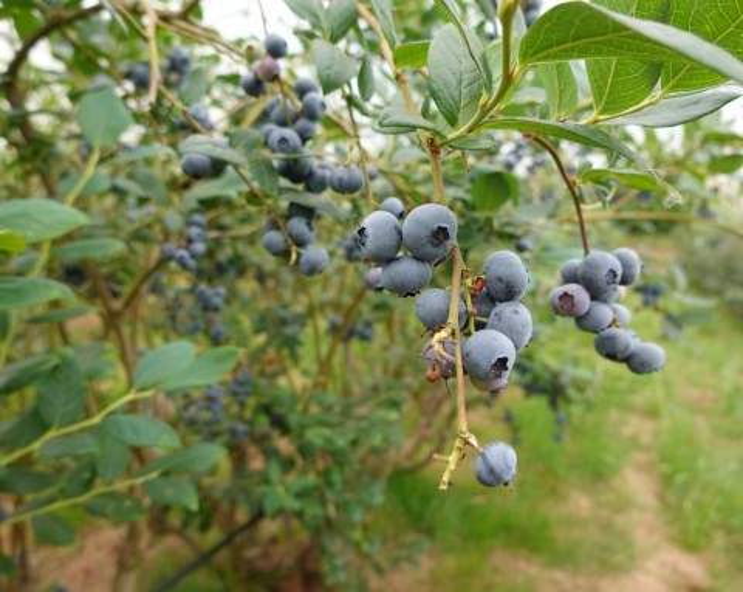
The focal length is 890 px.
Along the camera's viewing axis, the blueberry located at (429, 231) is 0.24 metres out.
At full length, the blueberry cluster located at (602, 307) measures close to 0.05 metres.
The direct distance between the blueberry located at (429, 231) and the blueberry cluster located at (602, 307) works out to 0.10 metres.
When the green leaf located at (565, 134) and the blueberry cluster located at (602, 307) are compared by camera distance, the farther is the blueberry cluster.
